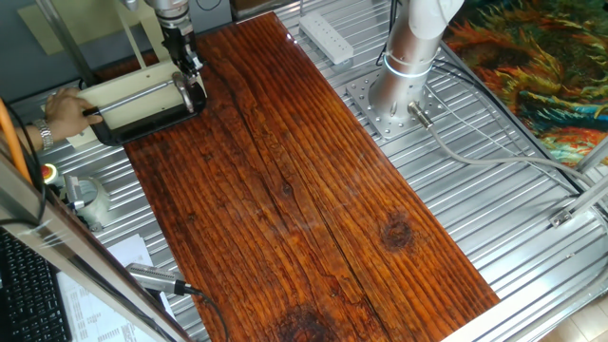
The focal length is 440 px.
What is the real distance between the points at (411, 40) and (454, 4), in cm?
12.2
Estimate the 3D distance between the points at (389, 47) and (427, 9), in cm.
17.5
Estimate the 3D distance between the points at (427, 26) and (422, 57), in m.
0.101
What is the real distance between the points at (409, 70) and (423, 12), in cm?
18.6
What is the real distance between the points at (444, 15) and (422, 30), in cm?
5.5
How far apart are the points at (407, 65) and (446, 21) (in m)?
0.145
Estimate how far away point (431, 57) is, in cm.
107.0
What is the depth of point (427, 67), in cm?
110.0
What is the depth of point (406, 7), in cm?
95.3
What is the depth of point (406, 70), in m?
1.091
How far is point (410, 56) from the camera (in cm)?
104.8
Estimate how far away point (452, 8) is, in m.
0.927
